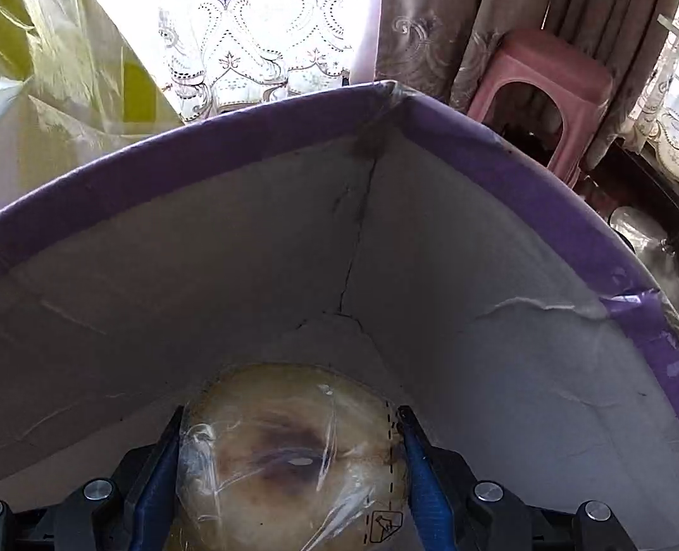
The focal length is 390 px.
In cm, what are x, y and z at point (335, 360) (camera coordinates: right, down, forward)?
(-0.1, 3.7, 16.6)

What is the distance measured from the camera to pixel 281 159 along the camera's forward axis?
0.087 meters

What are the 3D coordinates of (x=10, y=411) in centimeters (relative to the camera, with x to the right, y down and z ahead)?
(-11.2, 4.4, 9.2)

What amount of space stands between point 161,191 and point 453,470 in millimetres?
94

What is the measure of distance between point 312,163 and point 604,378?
3.58 inches

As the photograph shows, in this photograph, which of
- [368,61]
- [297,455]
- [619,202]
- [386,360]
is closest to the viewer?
[297,455]

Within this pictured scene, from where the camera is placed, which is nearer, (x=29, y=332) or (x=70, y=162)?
(x=29, y=332)

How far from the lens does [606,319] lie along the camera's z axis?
0.075m

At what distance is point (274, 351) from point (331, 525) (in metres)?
0.095

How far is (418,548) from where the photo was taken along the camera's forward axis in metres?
0.128

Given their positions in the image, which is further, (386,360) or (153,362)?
(386,360)

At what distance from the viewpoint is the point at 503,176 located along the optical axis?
0.080 m

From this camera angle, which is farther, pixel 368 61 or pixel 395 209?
pixel 368 61

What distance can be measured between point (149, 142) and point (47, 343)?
0.065m

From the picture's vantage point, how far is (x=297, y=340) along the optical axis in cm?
17.0

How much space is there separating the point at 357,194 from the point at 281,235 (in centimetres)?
2.5

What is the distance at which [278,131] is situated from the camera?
81 mm

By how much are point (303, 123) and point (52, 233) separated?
6.0 cm

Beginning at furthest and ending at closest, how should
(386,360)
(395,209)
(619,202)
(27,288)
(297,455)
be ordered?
(619,202) → (386,360) → (395,209) → (297,455) → (27,288)

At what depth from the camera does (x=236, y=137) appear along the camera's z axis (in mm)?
77

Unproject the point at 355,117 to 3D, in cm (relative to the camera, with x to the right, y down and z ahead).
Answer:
(0.4, -3.7, 8.6)

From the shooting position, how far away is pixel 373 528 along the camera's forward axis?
8.1 centimetres

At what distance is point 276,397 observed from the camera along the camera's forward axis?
0.101 metres
